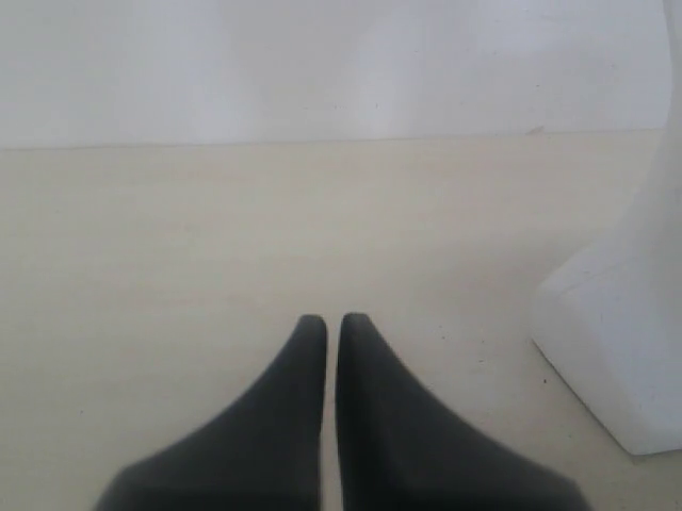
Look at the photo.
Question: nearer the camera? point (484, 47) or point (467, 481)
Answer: point (467, 481)

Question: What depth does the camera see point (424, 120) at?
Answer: Maybe 52.9 cm.

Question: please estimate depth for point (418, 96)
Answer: It's 51.4 cm away.

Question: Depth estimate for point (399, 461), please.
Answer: It's 6.1 cm away.

